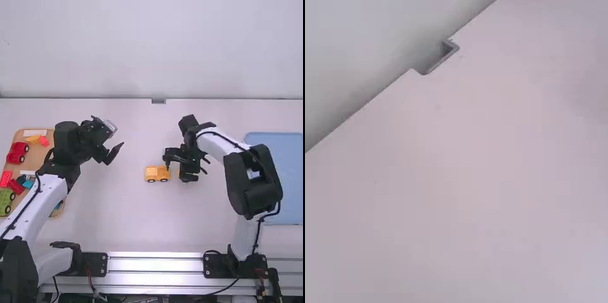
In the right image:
Who's farther from the camera here, the spot at x=424, y=100 or the spot at x=425, y=277?
=> the spot at x=424, y=100
Quick one: the spot at x=552, y=106 or the spot at x=305, y=135, which is farther out from the camera?
=> the spot at x=305, y=135
How far does the camera sit from the spot at x=562, y=110?
=> about 0.366 m
Say the depth of the spot at x=549, y=106.
=> about 0.373 m
Distance of the spot at x=545, y=78 from the lens?
=> about 0.395 m
In three-dimensional space, how far apart are the spot at x=562, y=110 and the spot at x=545, y=78?
=> about 0.051 m
